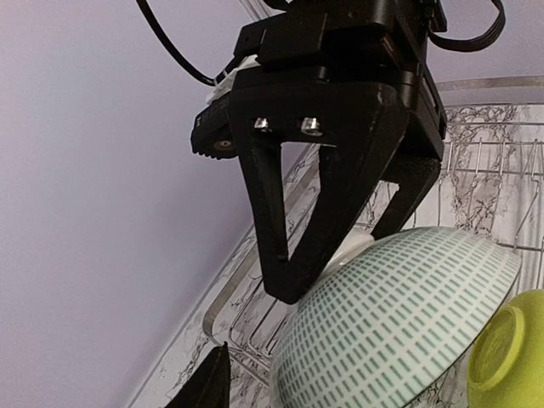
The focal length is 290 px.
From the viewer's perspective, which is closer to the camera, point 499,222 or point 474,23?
point 499,222

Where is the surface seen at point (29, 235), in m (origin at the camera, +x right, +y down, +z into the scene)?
(-0.346, 0.035, 0.297)

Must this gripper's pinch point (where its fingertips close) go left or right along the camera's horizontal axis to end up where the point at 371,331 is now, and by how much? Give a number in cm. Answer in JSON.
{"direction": "right", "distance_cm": 2.0}

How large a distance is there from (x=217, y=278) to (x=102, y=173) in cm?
25.9

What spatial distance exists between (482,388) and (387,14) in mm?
192

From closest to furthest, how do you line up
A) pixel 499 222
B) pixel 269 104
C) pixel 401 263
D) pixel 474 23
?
1. pixel 401 263
2. pixel 269 104
3. pixel 499 222
4. pixel 474 23

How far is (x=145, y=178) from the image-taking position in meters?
0.42

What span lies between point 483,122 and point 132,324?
0.67 meters

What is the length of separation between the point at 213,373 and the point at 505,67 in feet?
1.86

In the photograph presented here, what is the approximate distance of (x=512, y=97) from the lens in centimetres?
36.0

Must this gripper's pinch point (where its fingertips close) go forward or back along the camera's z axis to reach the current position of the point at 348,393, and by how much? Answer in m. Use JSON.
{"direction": "back", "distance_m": 0.041}

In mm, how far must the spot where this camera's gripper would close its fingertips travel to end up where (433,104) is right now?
120

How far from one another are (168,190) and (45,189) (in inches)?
7.86

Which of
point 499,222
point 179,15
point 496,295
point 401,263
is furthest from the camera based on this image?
point 179,15

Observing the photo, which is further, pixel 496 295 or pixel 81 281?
pixel 81 281

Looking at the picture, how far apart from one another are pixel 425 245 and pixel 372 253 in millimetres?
16

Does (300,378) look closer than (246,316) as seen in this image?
Yes

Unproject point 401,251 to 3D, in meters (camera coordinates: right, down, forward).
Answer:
(0.034, 0.011, 0.073)

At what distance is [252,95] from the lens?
9.7 cm

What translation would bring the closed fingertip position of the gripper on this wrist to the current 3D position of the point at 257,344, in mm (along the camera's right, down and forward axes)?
(-26, 120, 250)

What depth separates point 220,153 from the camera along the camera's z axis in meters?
0.19

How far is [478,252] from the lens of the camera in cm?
5.9

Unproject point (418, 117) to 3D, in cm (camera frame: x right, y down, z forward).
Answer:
(4.7, -3.0, 8.4)

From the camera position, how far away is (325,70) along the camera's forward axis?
0.266ft

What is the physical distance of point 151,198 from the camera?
0.43m

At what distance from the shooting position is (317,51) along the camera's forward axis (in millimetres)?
76

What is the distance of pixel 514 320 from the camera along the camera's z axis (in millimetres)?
121
